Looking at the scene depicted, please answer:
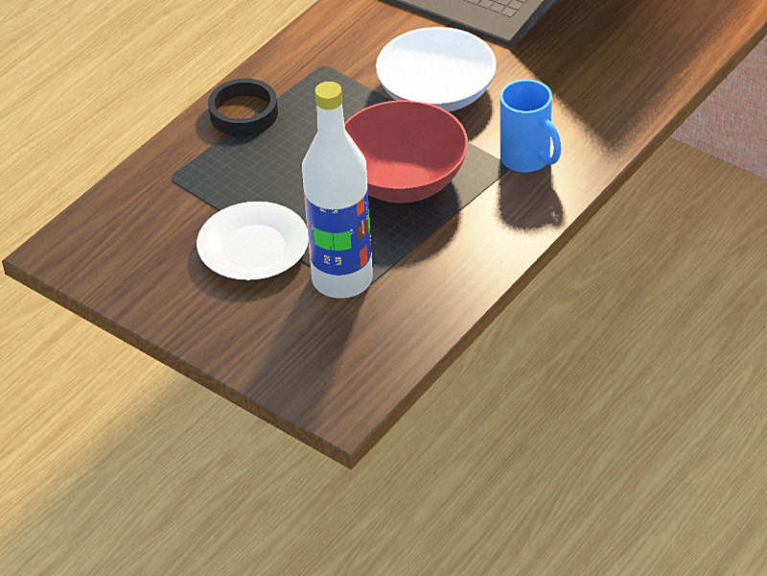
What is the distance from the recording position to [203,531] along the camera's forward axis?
3.010m

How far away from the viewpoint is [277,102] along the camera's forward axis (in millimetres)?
2724

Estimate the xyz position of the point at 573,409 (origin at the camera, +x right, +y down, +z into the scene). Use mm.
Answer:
(301, 192, 3152)

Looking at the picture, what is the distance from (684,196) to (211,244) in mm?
1225

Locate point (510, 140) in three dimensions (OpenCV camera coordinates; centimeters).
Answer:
(16.4, -19.0, 257.6)

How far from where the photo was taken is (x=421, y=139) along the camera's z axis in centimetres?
262.8

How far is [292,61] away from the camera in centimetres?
278.7

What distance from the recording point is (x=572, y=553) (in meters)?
2.955

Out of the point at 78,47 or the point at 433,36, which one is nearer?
the point at 433,36

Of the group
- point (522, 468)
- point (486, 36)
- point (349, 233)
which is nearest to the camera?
point (349, 233)

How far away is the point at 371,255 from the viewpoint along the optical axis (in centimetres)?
246.1

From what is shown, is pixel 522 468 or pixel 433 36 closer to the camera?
pixel 433 36

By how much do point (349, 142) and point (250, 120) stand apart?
374 mm

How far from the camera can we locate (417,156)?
2627 mm

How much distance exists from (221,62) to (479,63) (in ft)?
3.796

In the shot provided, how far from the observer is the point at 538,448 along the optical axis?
3.098 m

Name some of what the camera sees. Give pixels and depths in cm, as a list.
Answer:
- bowl (436, 67): 275.4 cm

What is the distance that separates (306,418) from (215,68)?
1.579 meters
